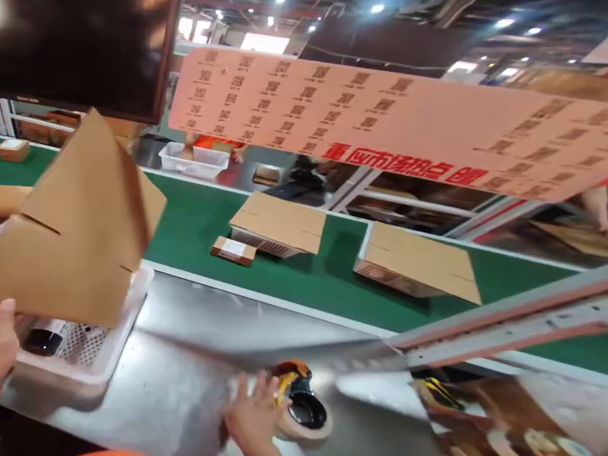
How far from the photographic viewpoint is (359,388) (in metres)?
0.946

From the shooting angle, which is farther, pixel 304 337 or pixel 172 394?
pixel 304 337

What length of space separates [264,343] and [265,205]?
2.570 feet

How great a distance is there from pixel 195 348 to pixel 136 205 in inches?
23.32

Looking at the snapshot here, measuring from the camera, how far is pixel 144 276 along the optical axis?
68.6cm

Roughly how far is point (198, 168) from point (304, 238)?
829 millimetres

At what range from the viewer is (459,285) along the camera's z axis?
1444mm

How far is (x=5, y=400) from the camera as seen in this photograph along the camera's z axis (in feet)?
1.202

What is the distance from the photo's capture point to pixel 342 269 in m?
1.444

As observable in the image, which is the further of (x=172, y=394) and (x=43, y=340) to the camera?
(x=172, y=394)

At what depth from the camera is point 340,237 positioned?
5.368 feet

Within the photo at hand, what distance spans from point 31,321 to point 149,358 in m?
0.336

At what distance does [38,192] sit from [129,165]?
22.1 centimetres

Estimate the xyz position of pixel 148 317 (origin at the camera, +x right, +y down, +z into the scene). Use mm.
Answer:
(-399, 358, 721)

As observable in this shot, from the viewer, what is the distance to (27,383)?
40.3cm

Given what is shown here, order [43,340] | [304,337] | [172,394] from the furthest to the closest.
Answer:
[304,337] → [172,394] → [43,340]

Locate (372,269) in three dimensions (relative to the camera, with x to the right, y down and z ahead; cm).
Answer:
(23.5, 21.4, 139.1)

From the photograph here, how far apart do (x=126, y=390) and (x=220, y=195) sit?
1094 mm

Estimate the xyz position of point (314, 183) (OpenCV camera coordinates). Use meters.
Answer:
(0.061, -0.376, 2.092)

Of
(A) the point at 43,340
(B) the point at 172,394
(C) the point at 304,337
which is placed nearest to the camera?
(A) the point at 43,340

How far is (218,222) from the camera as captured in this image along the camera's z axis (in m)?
1.309

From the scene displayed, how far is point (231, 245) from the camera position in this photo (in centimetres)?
109.4
